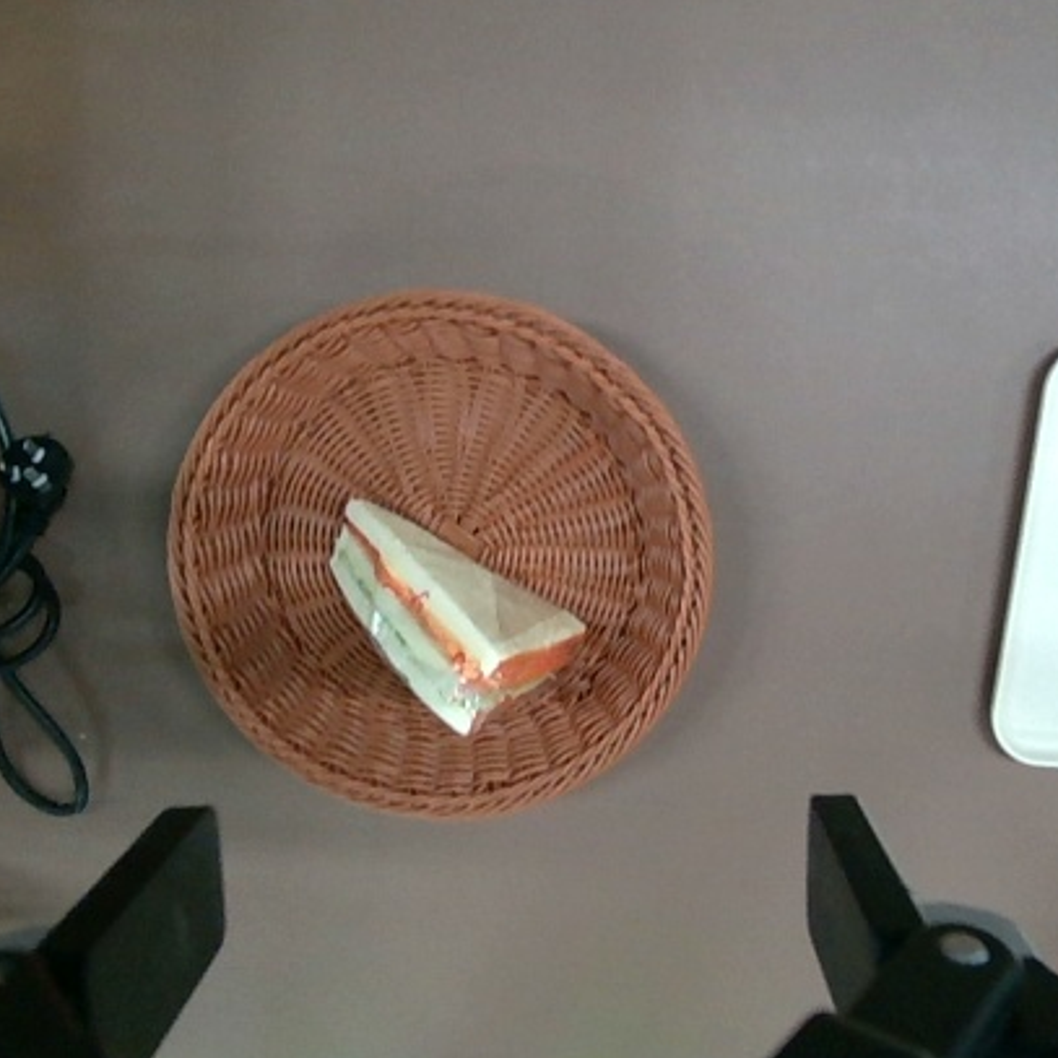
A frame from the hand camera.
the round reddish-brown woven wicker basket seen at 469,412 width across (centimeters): 29.0
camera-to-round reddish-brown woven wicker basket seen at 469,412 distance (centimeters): 57.0
